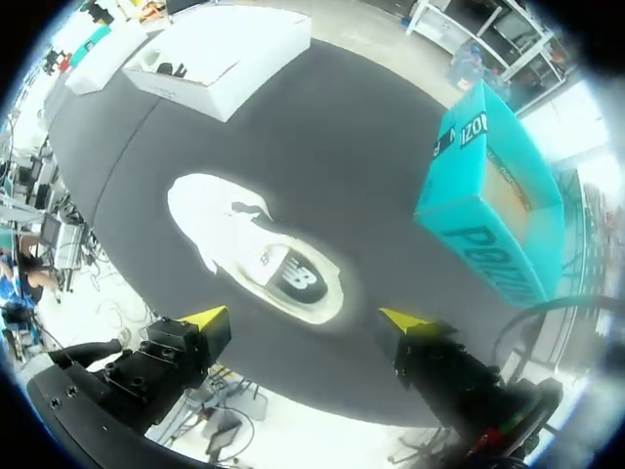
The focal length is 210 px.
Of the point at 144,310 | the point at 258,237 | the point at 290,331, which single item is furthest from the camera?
the point at 144,310

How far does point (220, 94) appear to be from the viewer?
0.816 feet

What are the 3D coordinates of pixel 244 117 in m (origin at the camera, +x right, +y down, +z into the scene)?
(-0.111, -0.212, 0.316)

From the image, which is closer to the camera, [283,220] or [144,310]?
[283,220]

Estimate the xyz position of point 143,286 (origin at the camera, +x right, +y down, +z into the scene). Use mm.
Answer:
(-307, 96, 289)

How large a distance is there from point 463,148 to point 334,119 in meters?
0.224

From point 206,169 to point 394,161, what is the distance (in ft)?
1.065

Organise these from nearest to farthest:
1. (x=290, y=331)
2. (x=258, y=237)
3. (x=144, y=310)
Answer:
1. (x=258, y=237)
2. (x=290, y=331)
3. (x=144, y=310)

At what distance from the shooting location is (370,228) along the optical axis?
0.314 meters

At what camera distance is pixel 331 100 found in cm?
32.6

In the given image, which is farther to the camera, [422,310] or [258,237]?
[422,310]

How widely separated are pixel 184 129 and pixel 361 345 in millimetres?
510

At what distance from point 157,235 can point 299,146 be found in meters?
0.293

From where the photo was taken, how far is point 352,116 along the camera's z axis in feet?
1.069

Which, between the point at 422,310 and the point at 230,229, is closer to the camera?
the point at 230,229

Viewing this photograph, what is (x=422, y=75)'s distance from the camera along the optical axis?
0.346m

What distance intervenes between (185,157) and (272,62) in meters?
0.247

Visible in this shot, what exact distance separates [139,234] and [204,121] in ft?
0.807

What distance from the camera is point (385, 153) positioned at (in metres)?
0.324

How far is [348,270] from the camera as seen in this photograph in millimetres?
308

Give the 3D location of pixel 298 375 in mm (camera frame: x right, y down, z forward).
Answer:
(-13, 237, 292)

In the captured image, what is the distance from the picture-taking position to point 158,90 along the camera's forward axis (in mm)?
283

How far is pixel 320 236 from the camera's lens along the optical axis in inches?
12.19
